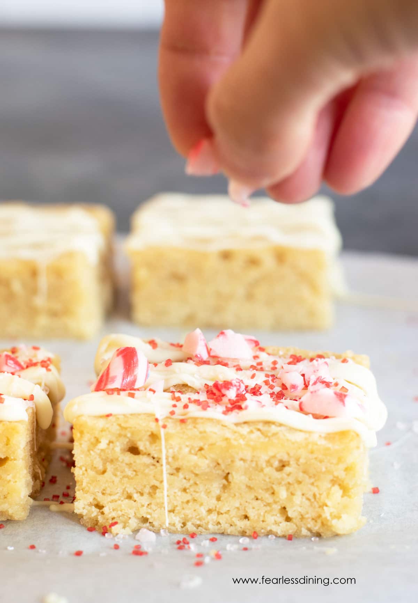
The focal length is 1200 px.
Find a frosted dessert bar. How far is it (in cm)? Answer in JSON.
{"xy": [224, 438], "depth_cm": 20.6}
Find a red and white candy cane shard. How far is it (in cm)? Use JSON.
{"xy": [330, 404], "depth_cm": 20.6}
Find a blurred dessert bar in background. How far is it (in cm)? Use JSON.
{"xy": [234, 262], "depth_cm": 32.3}
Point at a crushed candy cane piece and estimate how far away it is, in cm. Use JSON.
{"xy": [230, 345], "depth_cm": 22.7}
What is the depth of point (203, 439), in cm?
20.6
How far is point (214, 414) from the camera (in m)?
0.206
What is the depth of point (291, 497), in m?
0.208
